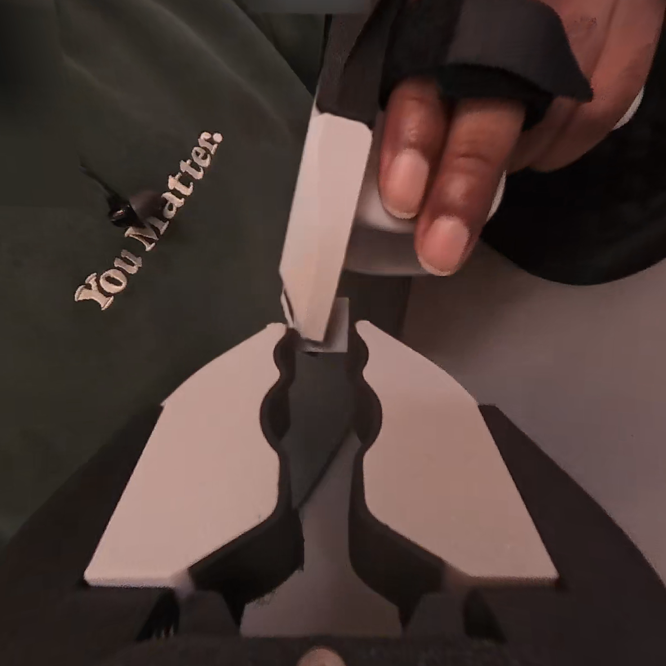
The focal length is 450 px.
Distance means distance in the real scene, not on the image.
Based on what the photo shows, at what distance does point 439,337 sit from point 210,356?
0.434 ft

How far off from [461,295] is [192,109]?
195 mm

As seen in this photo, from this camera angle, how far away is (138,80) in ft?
0.879

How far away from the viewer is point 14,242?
218 mm

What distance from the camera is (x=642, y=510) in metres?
0.164

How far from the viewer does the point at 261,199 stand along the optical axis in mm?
278

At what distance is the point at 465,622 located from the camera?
2.44 inches

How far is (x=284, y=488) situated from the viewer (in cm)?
7.5

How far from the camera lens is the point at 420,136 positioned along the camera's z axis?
125mm

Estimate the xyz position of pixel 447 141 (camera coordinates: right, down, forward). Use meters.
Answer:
(0.031, -0.052, 0.129)

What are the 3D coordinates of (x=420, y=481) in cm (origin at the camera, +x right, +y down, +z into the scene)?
(1.5, 2.6, 7.7)

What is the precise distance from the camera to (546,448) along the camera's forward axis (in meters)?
0.197

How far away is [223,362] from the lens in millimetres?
107

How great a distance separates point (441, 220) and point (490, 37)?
0.043 meters

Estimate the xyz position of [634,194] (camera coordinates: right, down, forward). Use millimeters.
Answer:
(138, -63, 216)

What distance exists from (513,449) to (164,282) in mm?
205
